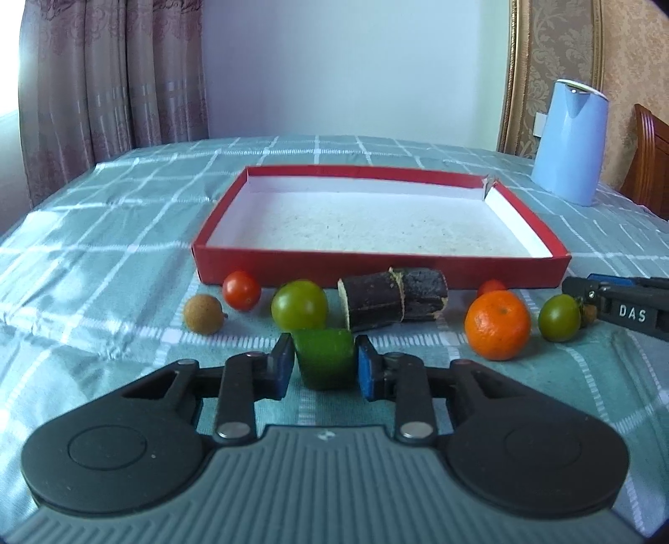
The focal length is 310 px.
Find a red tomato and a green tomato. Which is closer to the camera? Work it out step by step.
Red tomato: pixel (242, 291), depth ≈ 19.9 cm
Green tomato: pixel (300, 303), depth ≈ 17.9 cm
Depths: 17.9 < 19.9
Closer: green tomato
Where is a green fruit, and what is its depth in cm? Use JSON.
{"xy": [560, 312], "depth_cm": 16.3}
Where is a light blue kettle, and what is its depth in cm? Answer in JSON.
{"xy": [570, 153], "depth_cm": 42.3}
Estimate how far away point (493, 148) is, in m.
1.037
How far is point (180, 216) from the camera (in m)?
0.321
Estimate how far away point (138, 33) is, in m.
0.677
